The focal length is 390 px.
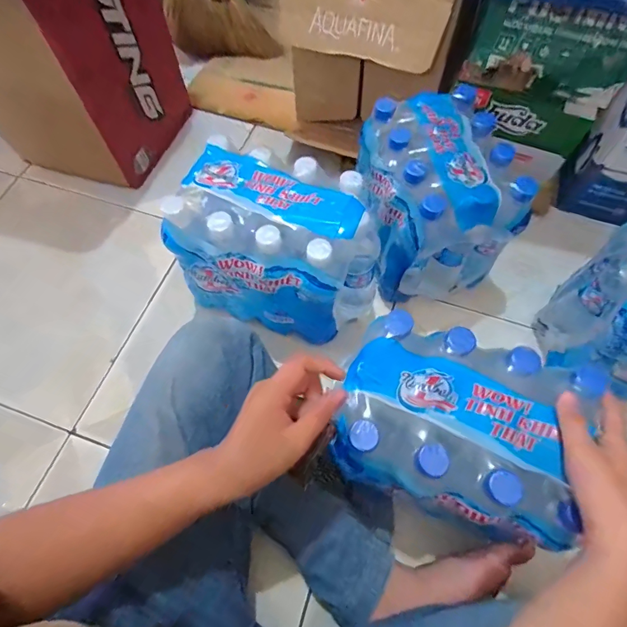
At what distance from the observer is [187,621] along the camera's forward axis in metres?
0.354

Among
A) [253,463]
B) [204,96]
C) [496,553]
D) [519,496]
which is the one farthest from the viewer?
[204,96]

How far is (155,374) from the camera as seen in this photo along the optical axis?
481 millimetres

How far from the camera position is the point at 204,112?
85.0 cm

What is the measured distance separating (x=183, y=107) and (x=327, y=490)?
812 millimetres

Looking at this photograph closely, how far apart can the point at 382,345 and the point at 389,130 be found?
350 mm

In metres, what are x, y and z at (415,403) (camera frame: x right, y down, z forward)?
(0.098, 0.086, 0.372)

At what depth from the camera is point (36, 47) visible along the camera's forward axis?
2.139ft

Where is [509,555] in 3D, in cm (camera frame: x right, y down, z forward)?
(22.8, 28.2, 45.0)

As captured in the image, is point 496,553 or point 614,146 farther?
point 614,146

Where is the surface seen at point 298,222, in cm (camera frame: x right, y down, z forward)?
(-1.9, -11.0, 46.8)

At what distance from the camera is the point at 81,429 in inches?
23.03

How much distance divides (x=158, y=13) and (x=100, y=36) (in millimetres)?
141

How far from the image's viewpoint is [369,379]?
0.387 meters

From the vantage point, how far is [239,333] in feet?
1.643

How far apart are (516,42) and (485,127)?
192mm

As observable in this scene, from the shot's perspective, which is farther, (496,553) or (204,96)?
(204,96)

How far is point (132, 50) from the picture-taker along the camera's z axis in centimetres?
66.0

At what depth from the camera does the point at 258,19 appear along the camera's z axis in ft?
3.038

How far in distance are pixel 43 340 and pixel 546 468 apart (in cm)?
80.2

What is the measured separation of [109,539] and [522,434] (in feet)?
1.161

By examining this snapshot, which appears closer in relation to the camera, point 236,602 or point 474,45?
point 236,602

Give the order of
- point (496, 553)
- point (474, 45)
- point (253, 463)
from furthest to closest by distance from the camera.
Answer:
point (474, 45), point (496, 553), point (253, 463)
